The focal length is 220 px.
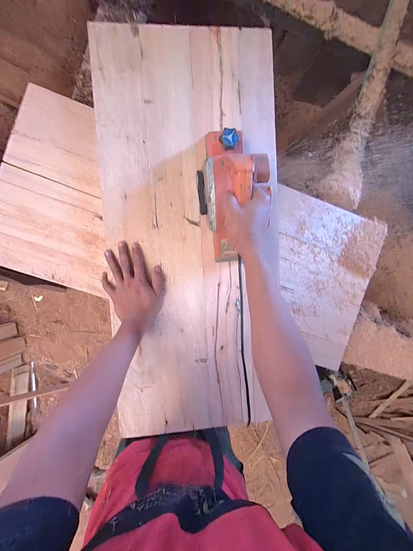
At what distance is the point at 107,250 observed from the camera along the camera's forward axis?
0.481 meters

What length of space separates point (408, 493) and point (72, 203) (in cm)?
298.3

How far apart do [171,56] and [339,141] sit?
470 millimetres

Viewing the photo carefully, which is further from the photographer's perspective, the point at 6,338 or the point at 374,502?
the point at 6,338

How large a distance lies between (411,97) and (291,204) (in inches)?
29.24

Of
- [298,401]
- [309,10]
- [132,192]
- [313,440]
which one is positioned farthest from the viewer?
[309,10]

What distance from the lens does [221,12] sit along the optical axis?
688mm

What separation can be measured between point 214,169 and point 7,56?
1.559 meters

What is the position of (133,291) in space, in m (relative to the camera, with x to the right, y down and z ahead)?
(-0.154, 0.033, 0.461)

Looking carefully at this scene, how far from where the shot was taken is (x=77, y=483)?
0.235 meters

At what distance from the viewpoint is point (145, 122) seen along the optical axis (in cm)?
48.7

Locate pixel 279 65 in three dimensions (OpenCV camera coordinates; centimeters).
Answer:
(36.0, -102.8, 107.6)

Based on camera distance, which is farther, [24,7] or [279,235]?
[24,7]

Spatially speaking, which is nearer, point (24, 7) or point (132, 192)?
point (132, 192)

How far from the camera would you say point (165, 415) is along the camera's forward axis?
52.0cm

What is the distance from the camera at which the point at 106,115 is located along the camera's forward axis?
479 mm

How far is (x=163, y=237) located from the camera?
49.7 centimetres

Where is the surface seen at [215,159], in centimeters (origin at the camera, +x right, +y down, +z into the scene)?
(1.7, -21.8, 41.3)

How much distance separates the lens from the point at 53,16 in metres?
1.128

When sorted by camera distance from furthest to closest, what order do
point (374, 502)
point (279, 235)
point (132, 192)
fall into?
point (279, 235), point (132, 192), point (374, 502)

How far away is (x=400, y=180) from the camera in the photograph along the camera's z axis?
3.435 feet

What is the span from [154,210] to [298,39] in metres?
1.180

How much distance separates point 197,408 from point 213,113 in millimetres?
692
